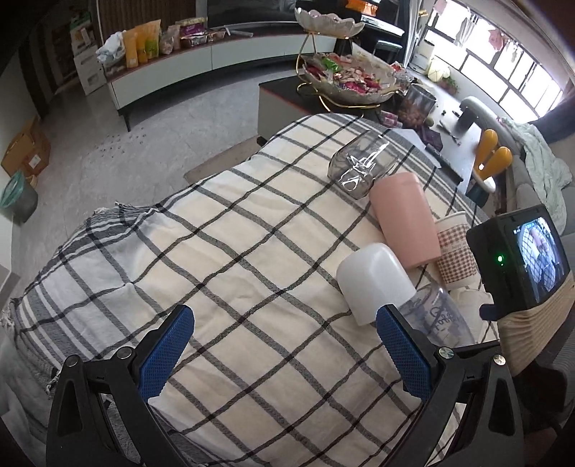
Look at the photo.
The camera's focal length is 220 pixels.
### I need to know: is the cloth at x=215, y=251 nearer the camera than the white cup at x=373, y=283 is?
No.

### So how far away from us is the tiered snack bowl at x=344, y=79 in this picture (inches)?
Approx. 18.8 inches.

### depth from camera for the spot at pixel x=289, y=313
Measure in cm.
Approx. 21.5 centimetres.

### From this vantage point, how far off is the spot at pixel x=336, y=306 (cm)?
Approx. 22.3 centimetres.

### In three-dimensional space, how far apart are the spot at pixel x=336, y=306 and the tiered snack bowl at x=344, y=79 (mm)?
Approx. 599 millimetres.

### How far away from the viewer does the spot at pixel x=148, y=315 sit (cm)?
Approx. 19.1 centimetres.

